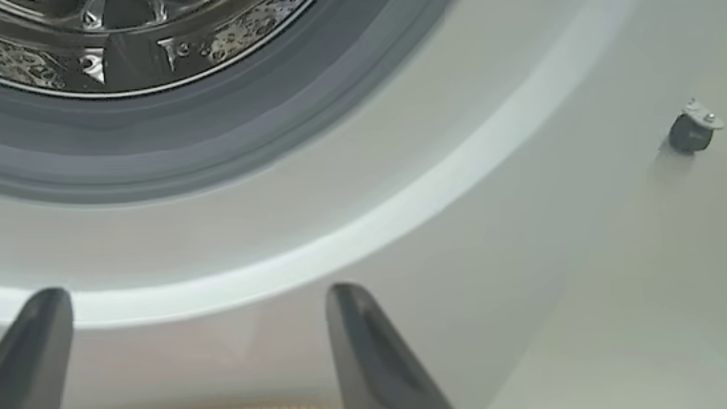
Prompt: From the camera's point of view, which is nearer: the surface at (x=445, y=211) or the surface at (x=127, y=132)?
Response: The surface at (x=127, y=132)

Prompt: At what distance from the camera does the surface at (x=266, y=105) appear, in cm?
Response: 31.1 centimeters

Prompt: From this vantage point, how far off is the surface at (x=57, y=145), in cm?
Response: 28.7 centimeters

Prompt: Give the depth of the surface at (x=314, y=105) relative to the camera. Report lengths in cm.
Response: 31.7 centimeters

Prompt: Distance between the surface at (x=445, y=211) and the surface at (x=266, y=105) please
Report lengths in cm.
Response: 11.8 centimeters

Prompt: Depth to the surface at (x=52, y=136), please. Report lengths in cm.
Response: 28.4 centimeters

Prompt: How far is the surface at (x=57, y=145) from the surface at (x=314, y=105), in cm?
Response: 12.4 centimeters

Prompt: the surface at (x=476, y=28) further than 19 centimeters from cam
Response: Yes

